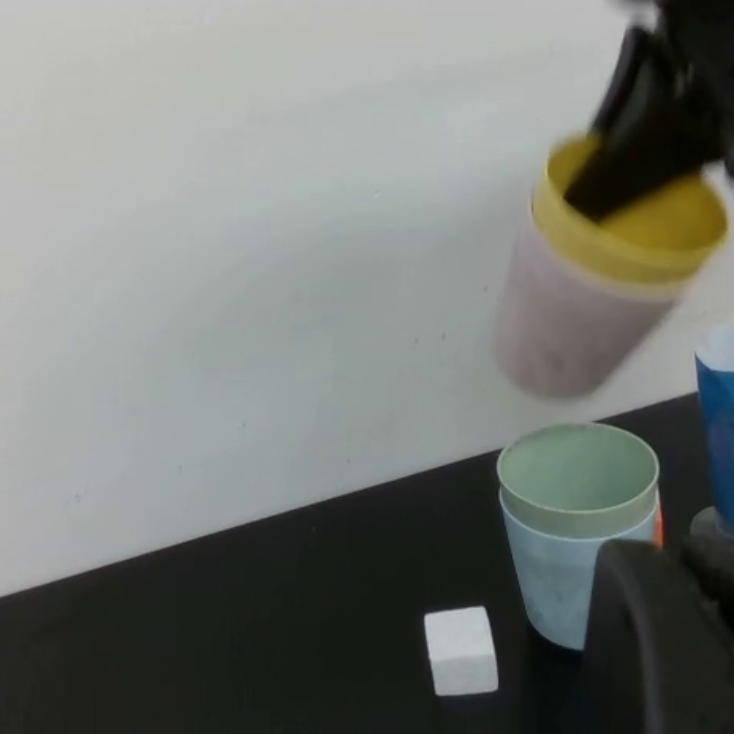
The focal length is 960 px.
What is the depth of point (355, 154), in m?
0.592
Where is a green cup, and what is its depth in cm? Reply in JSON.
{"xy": [579, 478], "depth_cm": 53.9}
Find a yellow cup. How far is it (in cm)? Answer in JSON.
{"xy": [644, 227], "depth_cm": 37.5}
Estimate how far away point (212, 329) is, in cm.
61.6
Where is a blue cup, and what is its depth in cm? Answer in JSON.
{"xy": [552, 582], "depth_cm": 49.9}
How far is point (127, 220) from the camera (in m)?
0.570
